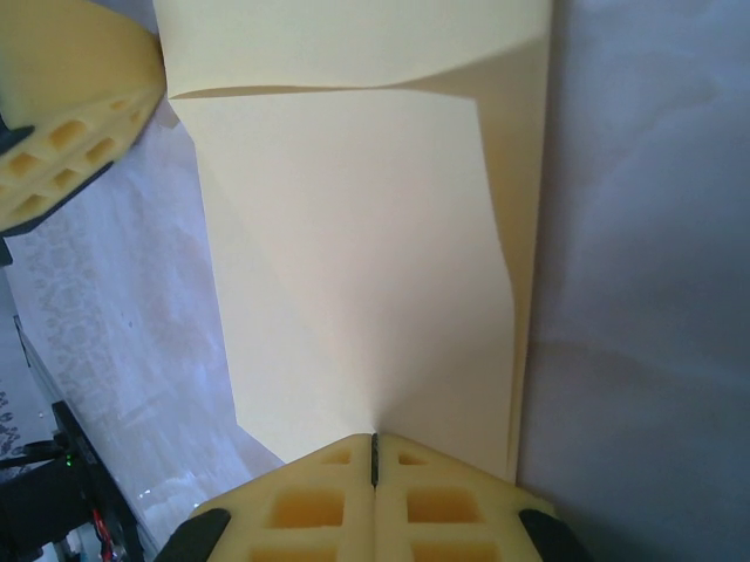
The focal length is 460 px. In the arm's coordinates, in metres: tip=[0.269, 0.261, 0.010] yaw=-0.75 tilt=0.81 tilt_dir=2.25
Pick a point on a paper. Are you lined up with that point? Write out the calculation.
Paper: at (363, 281)
Spot straight below the gripper: (386, 454)
Gap right in the picture ≈ -0.005 m
Gap up in the picture ≈ 0.036 m
Picture right, in the arm's axes = (cos(yaw), sin(yaw)) = (cos(-0.75), sin(-0.75)) = (0.732, -0.682)
Picture up, in the arm's axes = (-sin(yaw), cos(yaw)) = (0.682, 0.732)
Move = gap right × picture right + gap up × picture up = -0.005 × (0.732, -0.682) + 0.036 × (0.682, 0.732) = (0.021, 0.030) m
New position = tip + move = (0.269, 0.261) + (0.021, 0.030) = (0.290, 0.291) m
Distance to move = √(0.021² + 0.030²) = 0.037 m
Lined up (within 0.02 m)? 0.037 ≥ 0.02, so no
